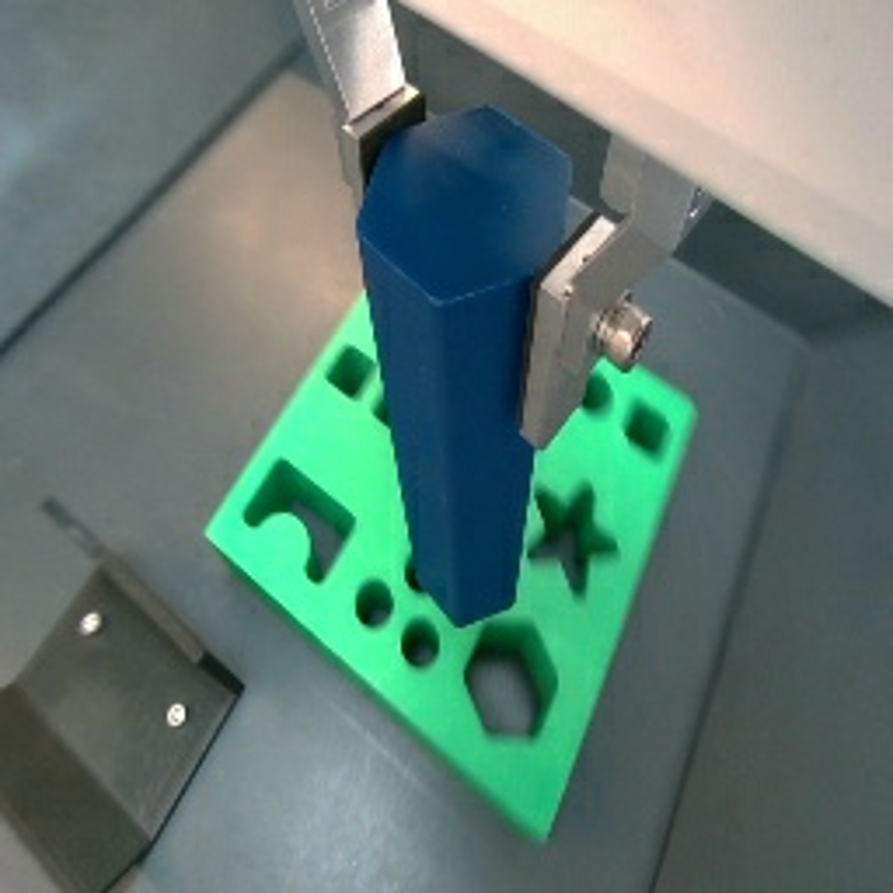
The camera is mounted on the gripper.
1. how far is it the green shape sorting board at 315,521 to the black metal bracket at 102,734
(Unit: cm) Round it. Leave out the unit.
15
